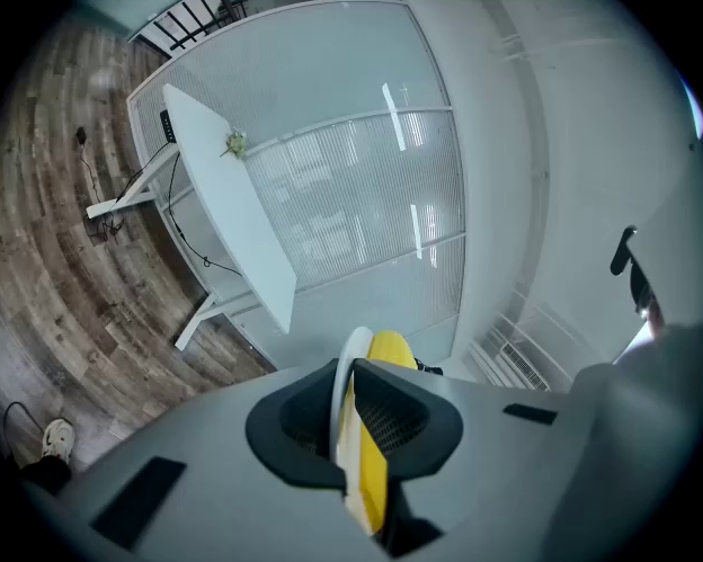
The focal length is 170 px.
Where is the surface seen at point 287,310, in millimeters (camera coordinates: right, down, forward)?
(-379, 175, 970)

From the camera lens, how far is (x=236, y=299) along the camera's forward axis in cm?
100.9

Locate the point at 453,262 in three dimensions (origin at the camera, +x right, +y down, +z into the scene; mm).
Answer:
(1083, -191, 1649)

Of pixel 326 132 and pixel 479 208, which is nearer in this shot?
pixel 326 132

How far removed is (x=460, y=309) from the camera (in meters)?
2.02

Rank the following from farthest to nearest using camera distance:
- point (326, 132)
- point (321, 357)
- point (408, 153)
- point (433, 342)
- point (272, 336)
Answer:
1. point (433, 342)
2. point (321, 357)
3. point (272, 336)
4. point (408, 153)
5. point (326, 132)

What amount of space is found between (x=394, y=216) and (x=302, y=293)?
3.401 feet

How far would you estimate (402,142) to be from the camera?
103.3 centimetres

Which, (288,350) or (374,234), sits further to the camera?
(288,350)

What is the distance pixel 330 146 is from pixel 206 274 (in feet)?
4.86

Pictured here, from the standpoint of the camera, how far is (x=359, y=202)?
3.989 ft

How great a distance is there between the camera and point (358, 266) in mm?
1482

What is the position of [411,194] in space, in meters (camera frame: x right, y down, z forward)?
(0.488, -0.702, 1.246)

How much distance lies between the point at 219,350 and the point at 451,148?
2.68 metres

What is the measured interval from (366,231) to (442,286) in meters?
1.10

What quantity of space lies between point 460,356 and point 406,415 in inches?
143.44

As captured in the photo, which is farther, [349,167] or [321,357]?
[321,357]

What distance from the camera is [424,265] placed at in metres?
1.59

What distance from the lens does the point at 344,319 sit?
1.74 metres

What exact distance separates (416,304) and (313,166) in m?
1.66

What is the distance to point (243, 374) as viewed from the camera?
142.2 cm

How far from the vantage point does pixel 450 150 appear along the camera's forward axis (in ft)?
3.60

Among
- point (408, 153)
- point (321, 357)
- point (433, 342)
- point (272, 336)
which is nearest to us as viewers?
point (408, 153)
